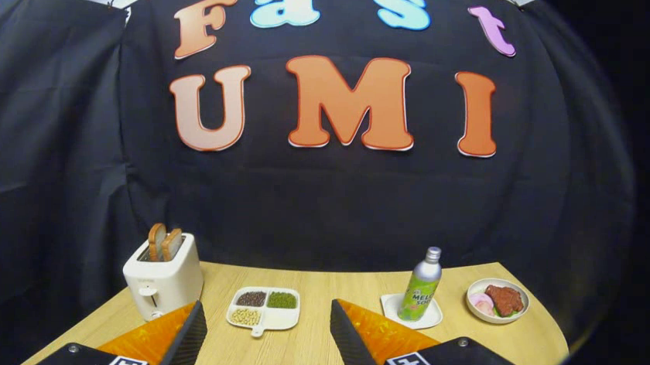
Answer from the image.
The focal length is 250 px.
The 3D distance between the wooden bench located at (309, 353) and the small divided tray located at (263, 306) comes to 17.7 cm.
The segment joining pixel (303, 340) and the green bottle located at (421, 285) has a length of 26.0 cm.
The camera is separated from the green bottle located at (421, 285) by 43.5 cm.
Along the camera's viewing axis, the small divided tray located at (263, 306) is 49.2 cm out.
